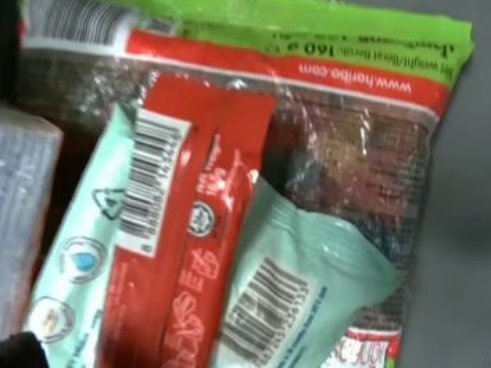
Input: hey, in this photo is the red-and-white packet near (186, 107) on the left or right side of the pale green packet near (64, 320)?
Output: right
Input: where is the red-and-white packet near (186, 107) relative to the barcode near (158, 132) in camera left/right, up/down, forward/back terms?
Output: 6 mm right; 6 mm up; 1 mm forward
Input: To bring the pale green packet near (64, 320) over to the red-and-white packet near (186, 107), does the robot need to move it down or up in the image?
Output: up
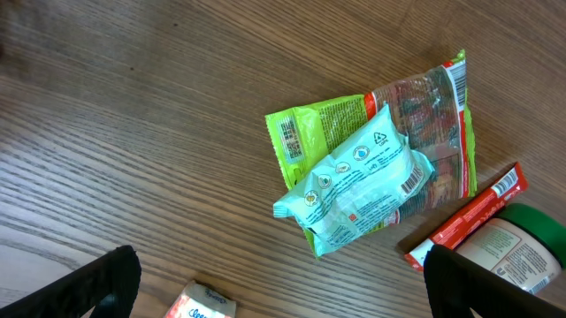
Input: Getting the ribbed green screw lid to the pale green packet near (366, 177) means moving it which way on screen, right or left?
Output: left
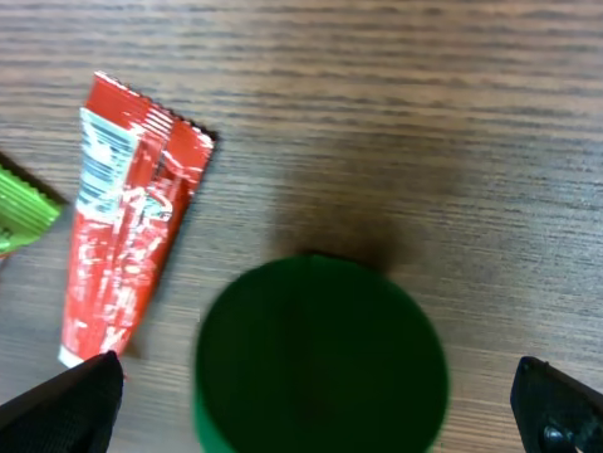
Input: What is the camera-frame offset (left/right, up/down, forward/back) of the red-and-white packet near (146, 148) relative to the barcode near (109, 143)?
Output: 10 mm right; 1 mm down; 1 mm forward
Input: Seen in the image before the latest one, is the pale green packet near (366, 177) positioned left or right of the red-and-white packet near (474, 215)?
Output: left
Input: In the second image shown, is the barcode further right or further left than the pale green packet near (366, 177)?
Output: right
